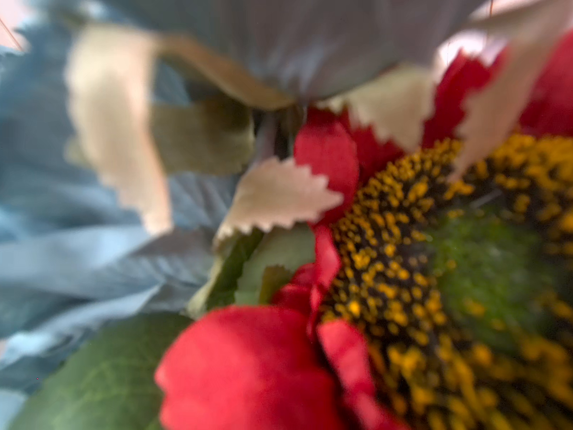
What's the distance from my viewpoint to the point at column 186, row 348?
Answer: about 5.5 cm
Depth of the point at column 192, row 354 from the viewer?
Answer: about 5.4 cm
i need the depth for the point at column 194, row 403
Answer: about 5.1 cm
